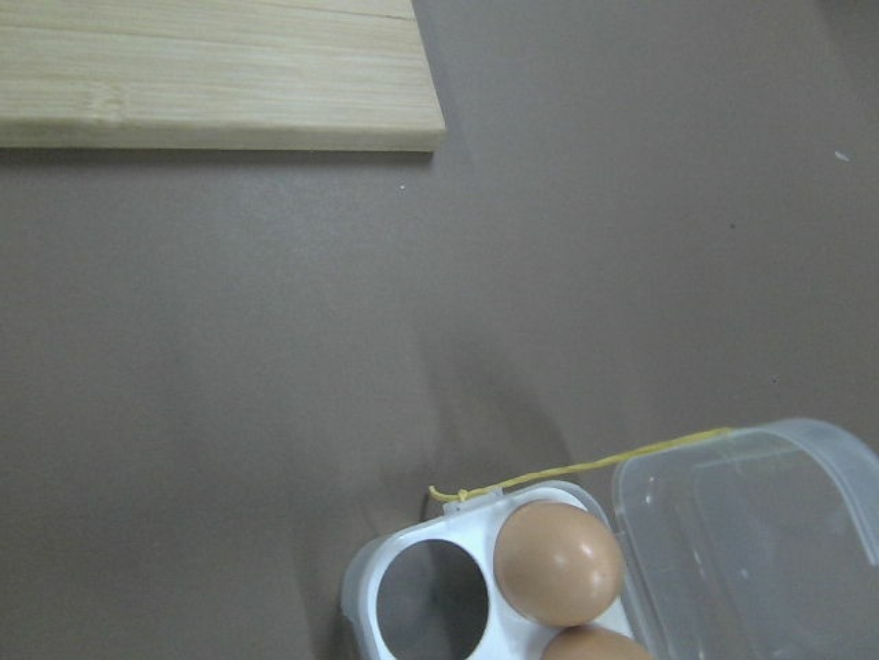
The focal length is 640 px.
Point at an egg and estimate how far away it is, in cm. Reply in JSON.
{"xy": [556, 553], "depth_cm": 21.4}
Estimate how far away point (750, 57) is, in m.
0.454
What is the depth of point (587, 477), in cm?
29.2
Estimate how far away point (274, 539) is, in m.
0.232
